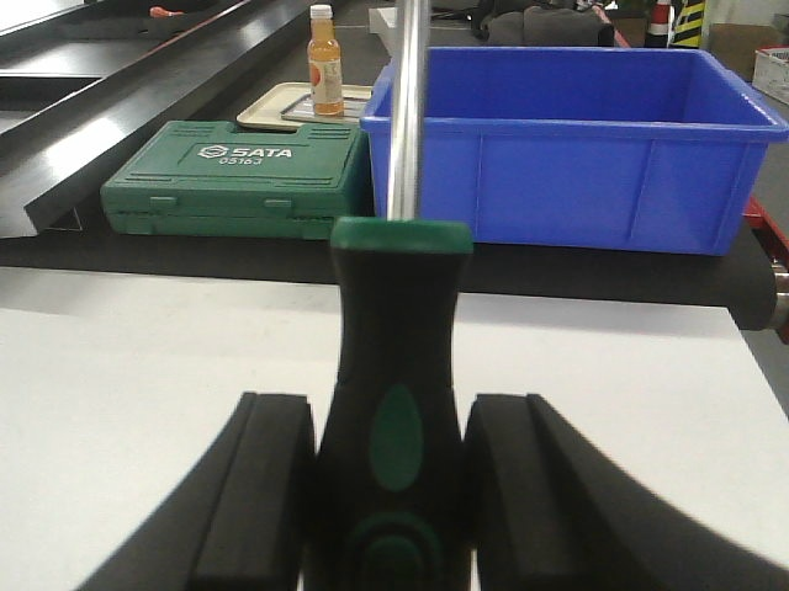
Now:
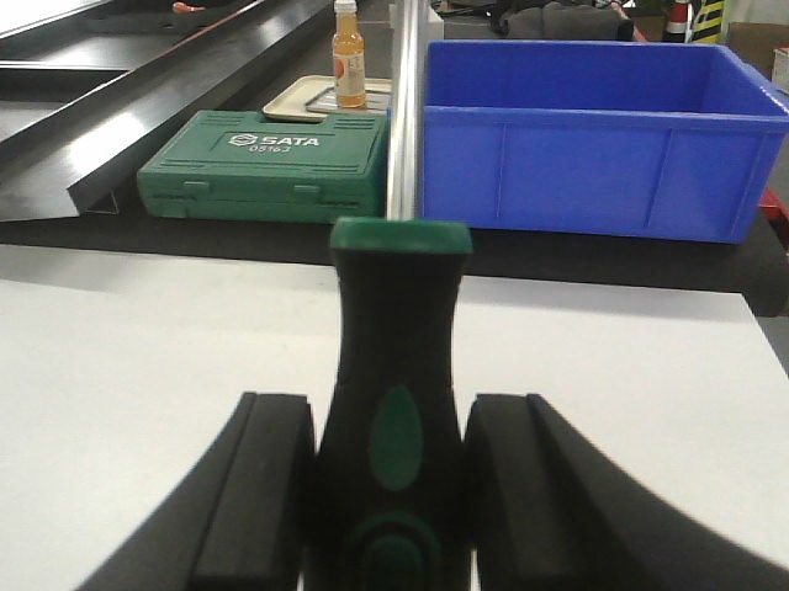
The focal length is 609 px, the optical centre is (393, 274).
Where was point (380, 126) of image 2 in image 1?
[356, 135]
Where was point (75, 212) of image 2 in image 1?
[34, 230]
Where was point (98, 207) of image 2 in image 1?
[59, 224]
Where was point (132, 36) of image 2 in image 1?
[107, 42]
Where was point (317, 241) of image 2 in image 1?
[289, 258]
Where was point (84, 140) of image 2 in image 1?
[47, 154]
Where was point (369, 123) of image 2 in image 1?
[344, 133]
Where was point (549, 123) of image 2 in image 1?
[527, 135]
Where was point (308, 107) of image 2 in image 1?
[284, 116]
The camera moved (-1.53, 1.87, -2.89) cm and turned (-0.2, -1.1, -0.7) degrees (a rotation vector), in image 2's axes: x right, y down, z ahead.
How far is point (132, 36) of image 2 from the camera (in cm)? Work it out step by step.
Same point in image 1: (107, 42)
Lens distortion: small
Without the rotation = (107, 42) rotated by (0.2, 1.1, 0.7) degrees = (124, 38)
Disparity in x = 124 - 132 = -8 px, too small to triangulate
Depth by eye ≈ 238.7 cm
